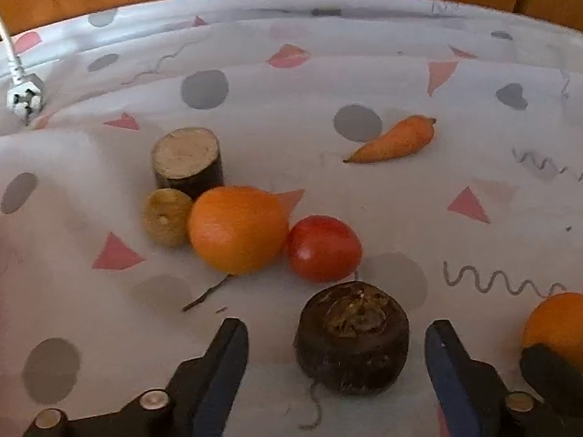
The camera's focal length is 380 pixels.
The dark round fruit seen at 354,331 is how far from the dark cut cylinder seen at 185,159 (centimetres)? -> 10.9
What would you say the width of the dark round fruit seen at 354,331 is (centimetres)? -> 4.1
